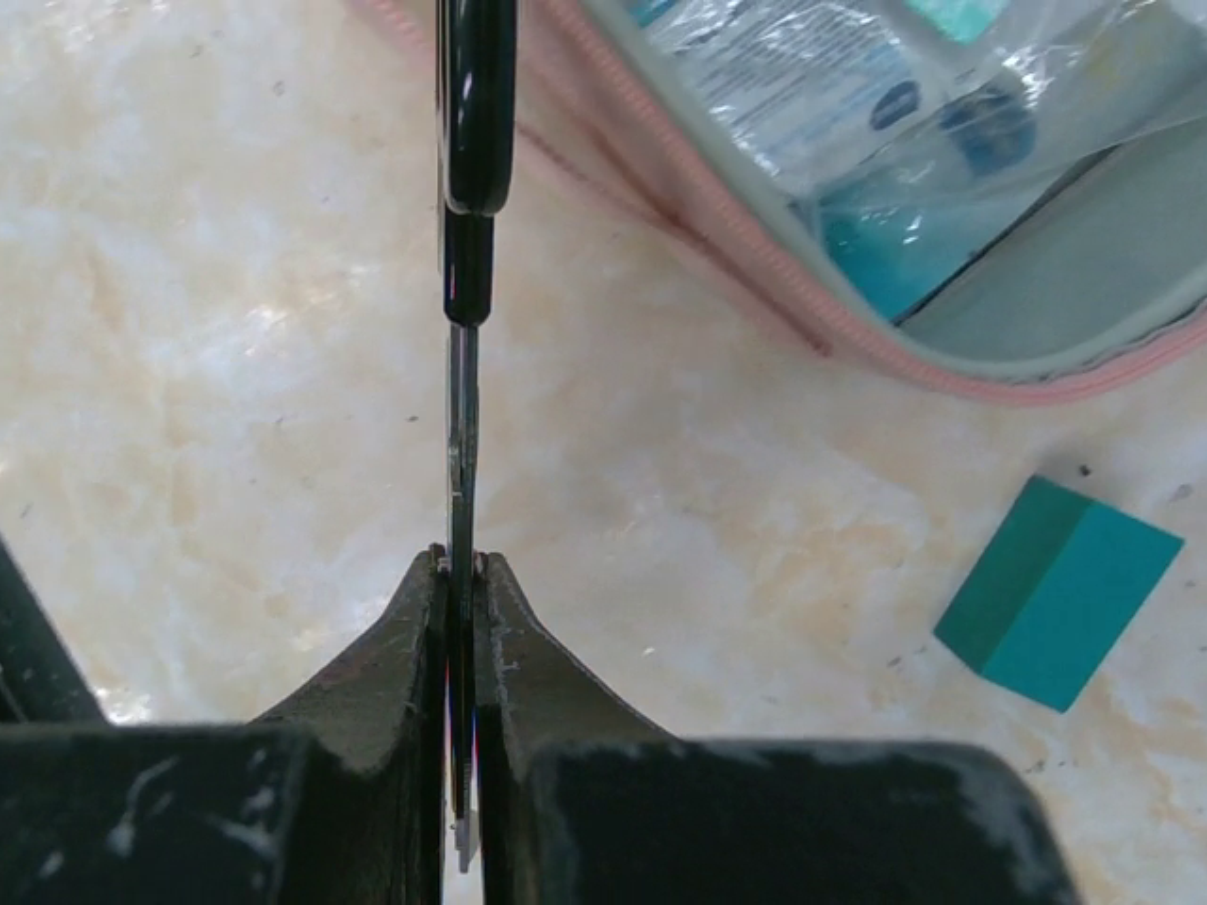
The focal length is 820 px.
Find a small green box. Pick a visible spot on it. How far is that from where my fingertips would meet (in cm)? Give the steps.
Where the fingertips would meet: pixel (465, 571), depth ≈ 14.9 cm
Small green box: pixel (1066, 574), depth ≈ 19.2 cm
Ahead = object depth − fingertip depth = 19.2 − 14.9 = 4.3 cm
Right of the fingertips ≈ 14.2 cm
Down from the fingertips ≈ 0.7 cm
Total distance = √(ahead² + right² + down²) = √(4.3² + 14.2² + 0.7²) = 14.9 cm
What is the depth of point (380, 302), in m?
0.215
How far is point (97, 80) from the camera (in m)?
0.209
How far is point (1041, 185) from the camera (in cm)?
18.0
